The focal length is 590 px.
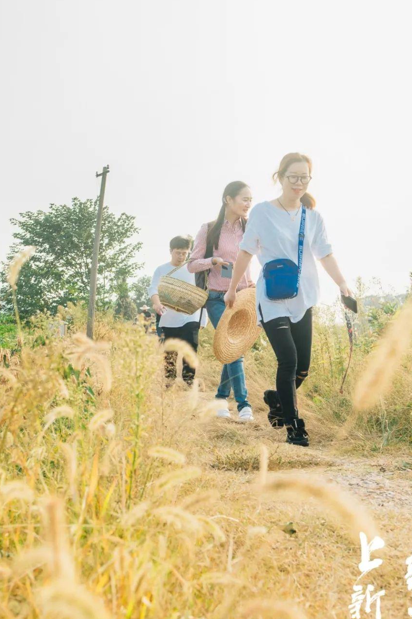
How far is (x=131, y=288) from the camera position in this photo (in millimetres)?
40319

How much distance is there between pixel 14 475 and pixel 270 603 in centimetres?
131

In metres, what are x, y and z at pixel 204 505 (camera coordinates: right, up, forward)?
(0.00, -0.52, 1.57)

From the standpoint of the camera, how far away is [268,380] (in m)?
6.62

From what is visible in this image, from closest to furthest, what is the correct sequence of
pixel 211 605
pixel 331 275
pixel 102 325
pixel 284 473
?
pixel 211 605
pixel 284 473
pixel 331 275
pixel 102 325

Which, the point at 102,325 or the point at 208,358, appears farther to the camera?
the point at 102,325

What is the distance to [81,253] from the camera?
117ft

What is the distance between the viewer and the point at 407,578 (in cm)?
187

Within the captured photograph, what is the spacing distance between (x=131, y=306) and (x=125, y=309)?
450mm

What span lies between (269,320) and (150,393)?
4.24ft

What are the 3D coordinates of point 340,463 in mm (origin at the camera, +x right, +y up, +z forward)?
(829, -951, 3638)

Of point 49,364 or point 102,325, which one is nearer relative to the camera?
point 49,364

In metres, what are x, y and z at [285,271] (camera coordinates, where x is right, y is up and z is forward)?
(0.54, 0.26, 4.03)

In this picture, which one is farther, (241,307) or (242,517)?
(241,307)

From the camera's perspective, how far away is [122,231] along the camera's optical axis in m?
36.1

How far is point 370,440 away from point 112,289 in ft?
102

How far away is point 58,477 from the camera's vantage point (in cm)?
211

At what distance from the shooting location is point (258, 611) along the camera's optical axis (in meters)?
1.11

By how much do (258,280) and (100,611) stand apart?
3532mm

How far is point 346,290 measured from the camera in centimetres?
413

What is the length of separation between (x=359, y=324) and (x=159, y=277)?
226cm

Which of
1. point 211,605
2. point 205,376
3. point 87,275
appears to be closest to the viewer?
point 211,605

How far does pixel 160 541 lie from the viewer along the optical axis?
1.32m
